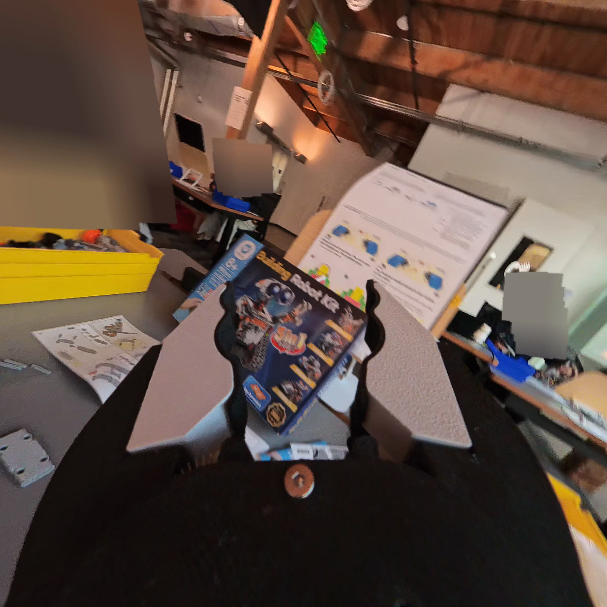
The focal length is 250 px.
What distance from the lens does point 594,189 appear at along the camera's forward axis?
3.215 meters

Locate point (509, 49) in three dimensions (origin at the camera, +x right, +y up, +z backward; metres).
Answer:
(2.305, 2.844, -2.855)

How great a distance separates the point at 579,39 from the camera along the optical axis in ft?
7.969

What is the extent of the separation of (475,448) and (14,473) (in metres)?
0.370

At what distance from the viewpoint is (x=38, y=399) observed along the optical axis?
0.298 meters

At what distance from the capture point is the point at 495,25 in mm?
2671

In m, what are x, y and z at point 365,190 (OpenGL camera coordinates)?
(0.132, 0.241, -0.545)

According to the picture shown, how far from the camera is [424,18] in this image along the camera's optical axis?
2996 millimetres

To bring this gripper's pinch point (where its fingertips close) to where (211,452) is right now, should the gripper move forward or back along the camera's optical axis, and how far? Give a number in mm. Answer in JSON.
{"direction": "back", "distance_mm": 85}

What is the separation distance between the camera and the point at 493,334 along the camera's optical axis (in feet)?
5.814

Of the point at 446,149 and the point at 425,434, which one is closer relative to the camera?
the point at 425,434

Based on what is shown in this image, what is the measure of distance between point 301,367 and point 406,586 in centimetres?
35.8

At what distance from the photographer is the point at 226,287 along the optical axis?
12.3 cm

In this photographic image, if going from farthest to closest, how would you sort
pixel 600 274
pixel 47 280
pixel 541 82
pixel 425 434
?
1. pixel 600 274
2. pixel 541 82
3. pixel 47 280
4. pixel 425 434

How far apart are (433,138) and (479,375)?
391.0cm

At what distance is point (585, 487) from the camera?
2102 mm

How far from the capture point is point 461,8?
2.670m

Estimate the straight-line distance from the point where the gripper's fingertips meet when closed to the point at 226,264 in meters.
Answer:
0.400

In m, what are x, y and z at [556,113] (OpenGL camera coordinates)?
(3.277, 2.461, -3.301)

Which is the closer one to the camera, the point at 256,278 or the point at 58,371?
the point at 58,371

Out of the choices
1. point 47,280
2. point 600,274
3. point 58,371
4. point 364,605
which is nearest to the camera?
point 364,605

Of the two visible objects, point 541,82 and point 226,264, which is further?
point 541,82

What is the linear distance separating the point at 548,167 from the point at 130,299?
4.945 meters

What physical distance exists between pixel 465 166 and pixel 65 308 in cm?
485.6

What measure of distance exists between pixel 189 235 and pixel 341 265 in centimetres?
347.5

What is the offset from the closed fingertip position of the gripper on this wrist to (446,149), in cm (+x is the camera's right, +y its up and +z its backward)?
(218.9, 234.4, -374.1)

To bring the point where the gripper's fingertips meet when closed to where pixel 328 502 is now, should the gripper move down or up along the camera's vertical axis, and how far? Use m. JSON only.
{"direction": "down", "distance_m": 0.050}
